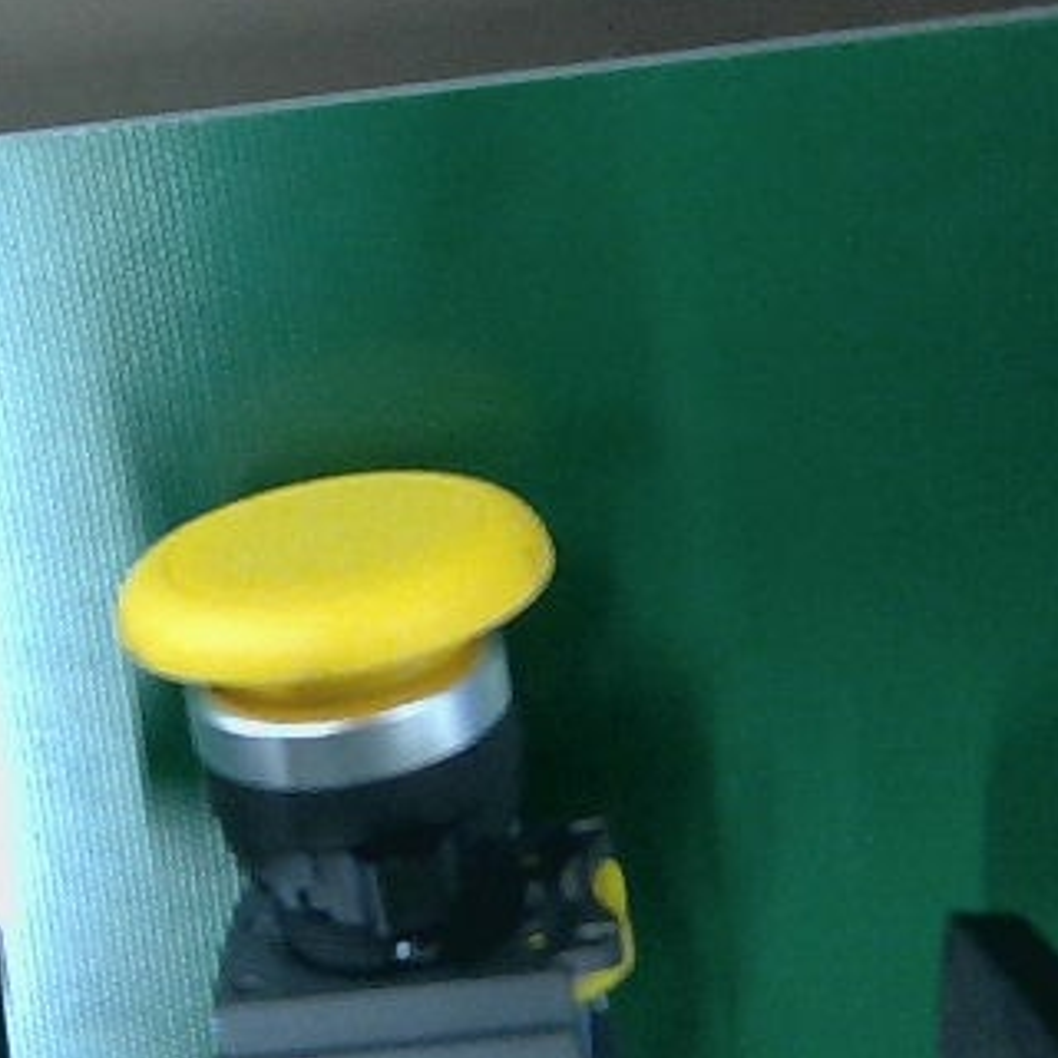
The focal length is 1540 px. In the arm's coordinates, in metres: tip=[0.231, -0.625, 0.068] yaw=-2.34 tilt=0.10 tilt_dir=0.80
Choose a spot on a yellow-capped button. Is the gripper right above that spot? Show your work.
Yellow-capped button: pixel (332, 590)
Spot straight below the gripper: (463, 953)
Offset right in the image ~ -0.011 m
Offset up in the image ~ 0.043 m
Image right, in the arm's axes = (cos(yaw), sin(yaw)) = (cos(-2.34), sin(-2.34)) = (-0.696, -0.718)
Image up, in the arm's axes = (-sin(yaw), cos(yaw)) = (0.718, -0.696)
Move = offset right * image right + offset up * image up = -0.011 * (-0.696, -0.718) + 0.043 * (0.718, -0.696) = (0.039, -0.022) m
New position = tip + move = (0.231, -0.625) + (0.039, -0.022) = (0.270, -0.647) m
Length of the move = sqrt(0.039**2 + (-0.022)**2) = 0.045 m
Lined up (within 0.02 m)? 0.045 >= 0.02, so no
